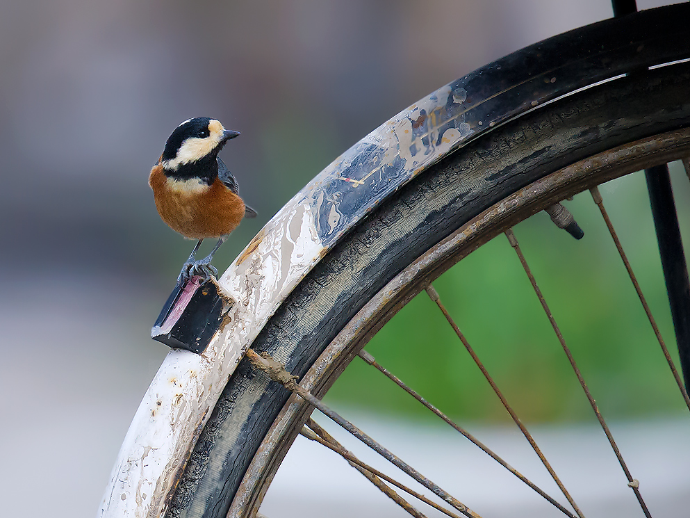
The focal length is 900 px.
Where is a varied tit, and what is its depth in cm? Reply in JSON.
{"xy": [197, 189], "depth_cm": 49.4}
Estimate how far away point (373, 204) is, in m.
0.417
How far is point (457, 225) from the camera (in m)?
0.426
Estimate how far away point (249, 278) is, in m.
0.419
